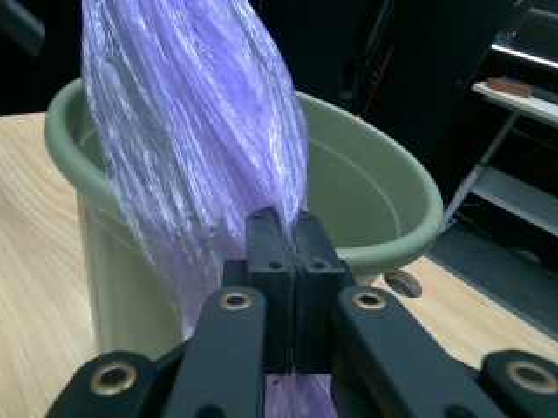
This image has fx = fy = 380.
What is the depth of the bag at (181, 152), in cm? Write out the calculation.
Actual size ≈ 7.3 cm
Edge pixels: (108, 178), (301, 111)
Apparent size = √((301 - 108)² + (178 - 111)²) = 204 px
Distance from the camera = focal length · actual size / apparent size = 380 · 7.3 / 204 = 13.6 cm
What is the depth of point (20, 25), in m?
0.30
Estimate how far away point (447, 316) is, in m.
0.43
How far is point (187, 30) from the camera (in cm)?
14.7
